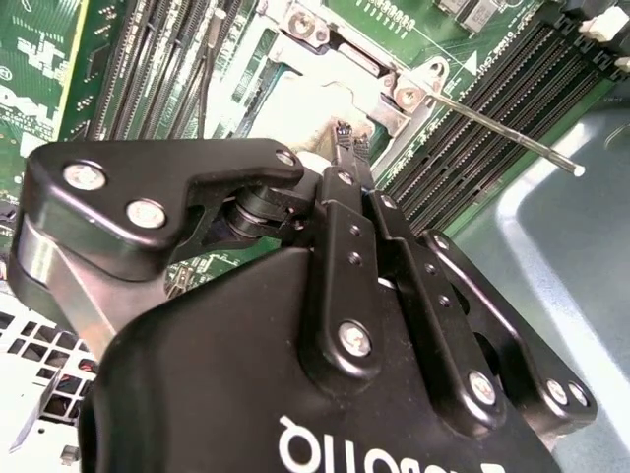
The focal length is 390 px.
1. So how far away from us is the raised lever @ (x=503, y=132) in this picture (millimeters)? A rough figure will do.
109
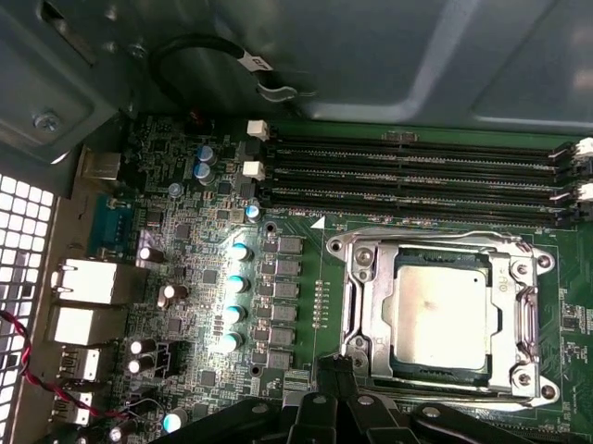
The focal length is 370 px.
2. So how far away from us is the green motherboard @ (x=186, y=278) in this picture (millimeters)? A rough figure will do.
177
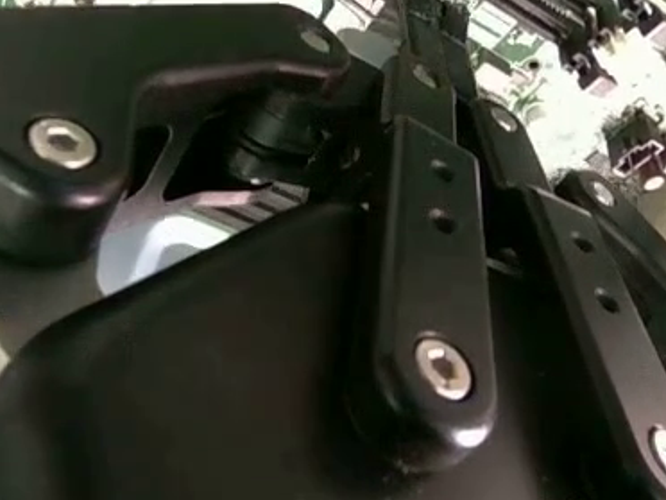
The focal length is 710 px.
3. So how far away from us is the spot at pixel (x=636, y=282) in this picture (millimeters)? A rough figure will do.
114
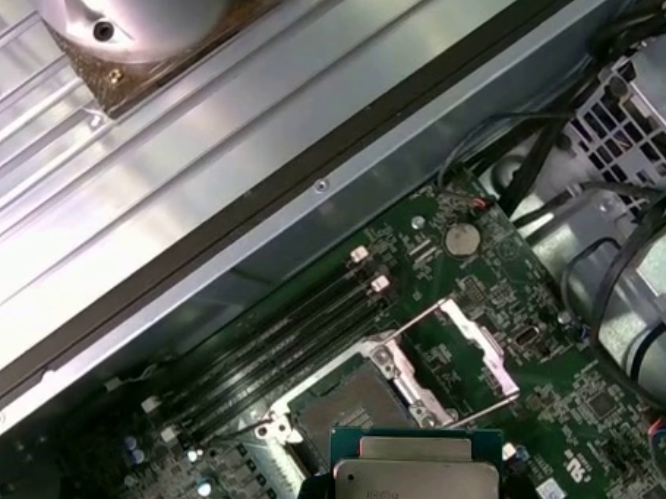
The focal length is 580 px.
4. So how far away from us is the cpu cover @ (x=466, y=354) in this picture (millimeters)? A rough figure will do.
333
